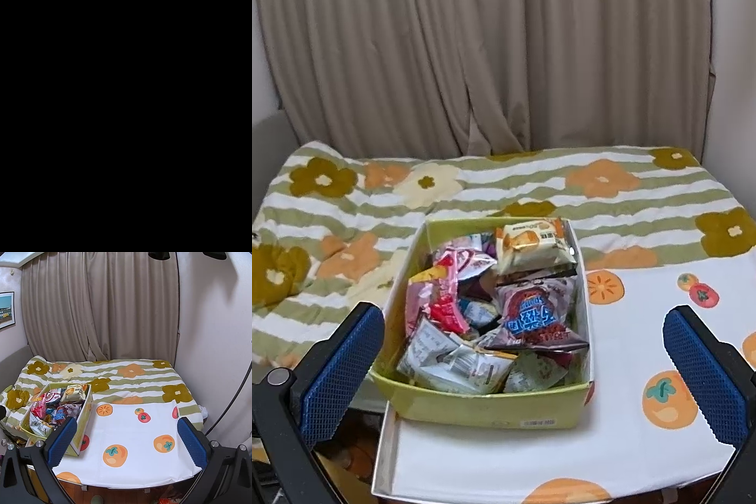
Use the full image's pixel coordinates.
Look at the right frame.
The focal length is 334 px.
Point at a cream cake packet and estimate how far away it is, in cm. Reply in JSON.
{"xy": [534, 243], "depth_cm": 51.8}
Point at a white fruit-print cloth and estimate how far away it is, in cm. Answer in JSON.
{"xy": [633, 400], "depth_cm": 42.4}
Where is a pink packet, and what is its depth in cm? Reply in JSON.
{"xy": [438, 307], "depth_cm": 38.9}
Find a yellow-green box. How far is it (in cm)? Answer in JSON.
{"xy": [487, 403], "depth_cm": 33.8}
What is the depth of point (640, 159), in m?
1.539
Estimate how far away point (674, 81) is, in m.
1.542
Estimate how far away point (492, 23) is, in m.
1.400
